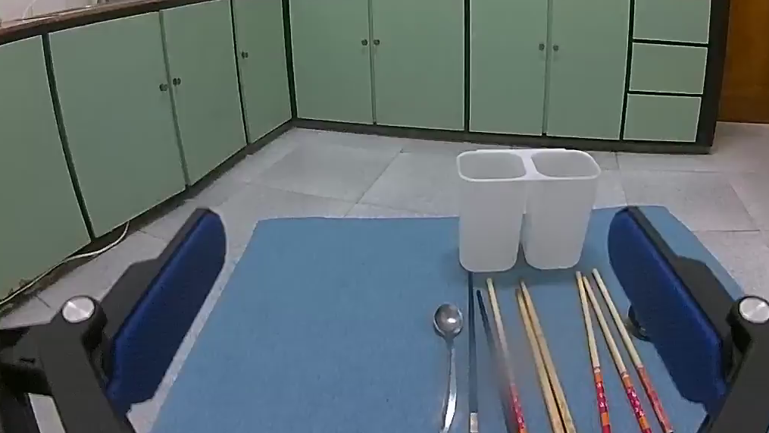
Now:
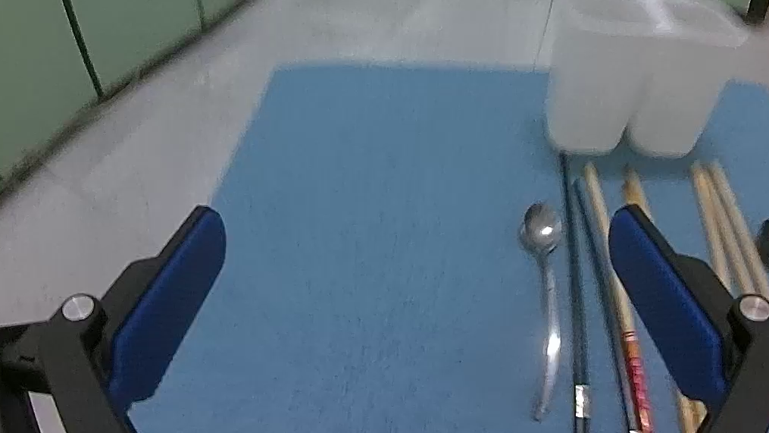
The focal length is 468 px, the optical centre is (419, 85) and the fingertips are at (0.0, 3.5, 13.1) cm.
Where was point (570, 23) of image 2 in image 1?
[463, 177]
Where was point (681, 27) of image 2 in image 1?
[546, 171]
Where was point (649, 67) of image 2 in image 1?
[525, 204]
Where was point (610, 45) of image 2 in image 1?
[488, 192]
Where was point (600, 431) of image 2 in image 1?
out of view
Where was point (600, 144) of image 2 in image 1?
[499, 264]
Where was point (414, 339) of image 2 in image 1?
[355, 387]
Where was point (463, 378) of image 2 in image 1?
[388, 409]
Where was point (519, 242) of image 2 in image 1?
[433, 328]
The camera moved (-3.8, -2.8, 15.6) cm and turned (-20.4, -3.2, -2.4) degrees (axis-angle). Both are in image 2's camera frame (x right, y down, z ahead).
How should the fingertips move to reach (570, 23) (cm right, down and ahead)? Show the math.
In image 1: (463, 177)
Lens distortion: too large to triangulate
Estimated depth ~ 31.6 cm
Right of the camera ~ 10.7 cm
Down from the camera ~ -4.4 cm
Offset = (right, down, depth) - fingertips = (10.7, -4.4, 31.6) - (0.0, 3.5, 13.1) = (10.7, -7.9, 18.5) cm
Would the fingertips close on that exact spot? no
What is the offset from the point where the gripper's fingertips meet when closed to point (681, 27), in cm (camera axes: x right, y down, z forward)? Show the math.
In image 1: (546, 171)
Lens distortion: too large to triangulate
Estimated depth ~ 30.2 cm
Right of the camera ~ 19.1 cm
Down from the camera ~ -4.2 cm
Offset = (right, down, depth) - fingertips = (19.1, -4.2, 30.2) - (0.0, 3.5, 13.1) = (19.1, -7.7, 17.1) cm
Would the fingertips close on that exact spot? no
